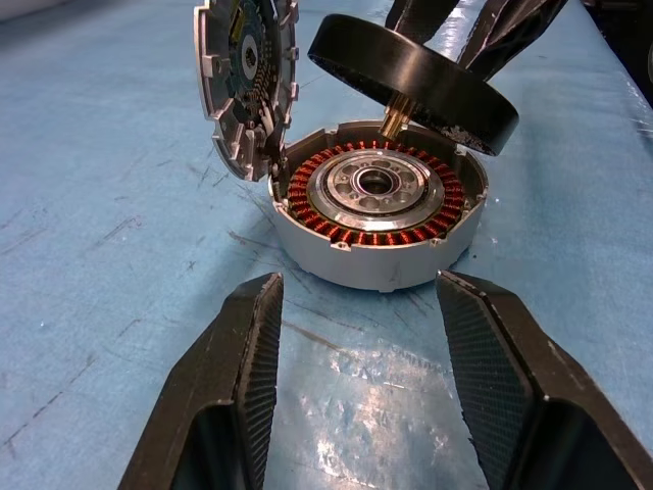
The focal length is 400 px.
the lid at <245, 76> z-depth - 15 cm.
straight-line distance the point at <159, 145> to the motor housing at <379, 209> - 16 cm.
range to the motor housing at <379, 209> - 17 cm.
